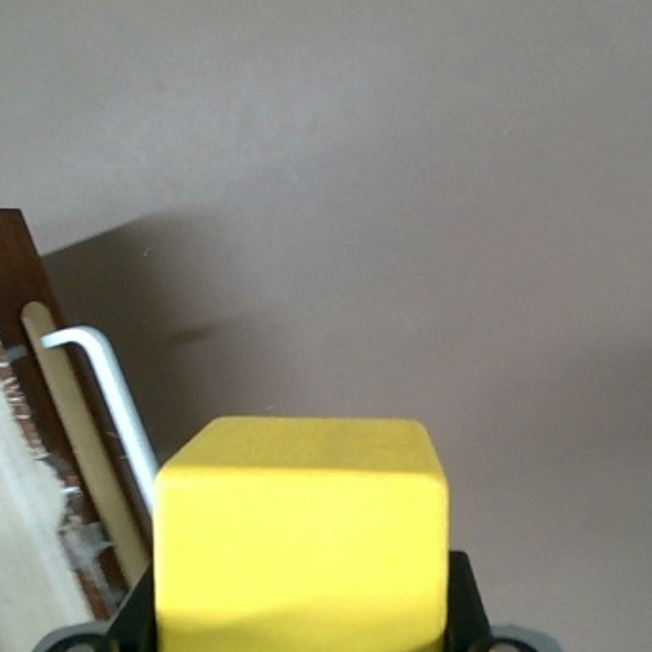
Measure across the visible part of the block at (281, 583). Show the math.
Actual size ≈ 5.1 cm
Edge pixels: (155, 582), (445, 585)
Size in the image = √((445 − 155)² + (585 − 582)²) = 290 px
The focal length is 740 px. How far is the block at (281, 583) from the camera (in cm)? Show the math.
Distance = focal length × actual size / size in the image = 740 × 5.1 / 290 = 13.0 cm
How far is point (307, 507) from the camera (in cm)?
12.8
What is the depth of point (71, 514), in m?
0.412
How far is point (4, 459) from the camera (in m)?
0.475
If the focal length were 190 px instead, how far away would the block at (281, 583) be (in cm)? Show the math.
Distance = focal length × actual size / size in the image = 190 × 5.1 / 290 = 3.3 cm
